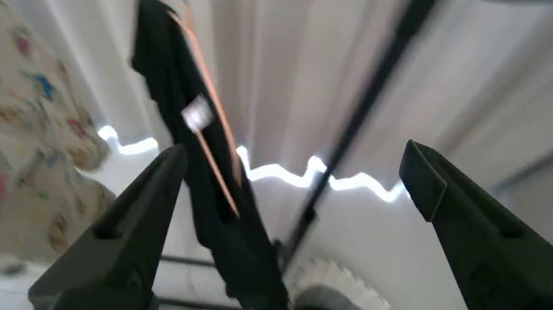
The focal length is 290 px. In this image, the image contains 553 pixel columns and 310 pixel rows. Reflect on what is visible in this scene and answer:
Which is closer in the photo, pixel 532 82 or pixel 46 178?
pixel 46 178

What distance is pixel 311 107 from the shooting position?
862mm

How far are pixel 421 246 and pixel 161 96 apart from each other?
4.230 feet

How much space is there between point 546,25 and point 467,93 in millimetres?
198

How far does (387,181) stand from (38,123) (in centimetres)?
117.4

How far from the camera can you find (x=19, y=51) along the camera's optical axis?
350mm

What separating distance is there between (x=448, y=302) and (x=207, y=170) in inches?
50.00

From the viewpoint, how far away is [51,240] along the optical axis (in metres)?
0.396

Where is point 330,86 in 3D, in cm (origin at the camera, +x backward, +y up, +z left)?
(-79.9, 18.8, -14.8)

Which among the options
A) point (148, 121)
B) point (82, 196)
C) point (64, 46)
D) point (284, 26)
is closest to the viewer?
point (82, 196)

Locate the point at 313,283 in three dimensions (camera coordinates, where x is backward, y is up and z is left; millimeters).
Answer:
(-799, -357, -103)

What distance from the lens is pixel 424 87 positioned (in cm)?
77.3

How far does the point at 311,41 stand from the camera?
70.5 centimetres

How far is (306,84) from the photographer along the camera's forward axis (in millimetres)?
804

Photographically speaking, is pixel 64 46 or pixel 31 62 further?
pixel 64 46

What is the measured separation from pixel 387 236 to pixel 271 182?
554 millimetres

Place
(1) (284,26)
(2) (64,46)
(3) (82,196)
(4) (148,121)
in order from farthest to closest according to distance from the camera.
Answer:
(4) (148,121)
(2) (64,46)
(1) (284,26)
(3) (82,196)

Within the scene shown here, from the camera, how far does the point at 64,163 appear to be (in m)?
0.444

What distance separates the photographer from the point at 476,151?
3.194 feet

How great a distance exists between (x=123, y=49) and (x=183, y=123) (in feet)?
2.470

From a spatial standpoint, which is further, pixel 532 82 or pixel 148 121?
pixel 148 121

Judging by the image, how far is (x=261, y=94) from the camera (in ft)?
2.797

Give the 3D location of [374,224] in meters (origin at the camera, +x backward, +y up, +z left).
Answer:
(-1.264, -0.304, -0.426)
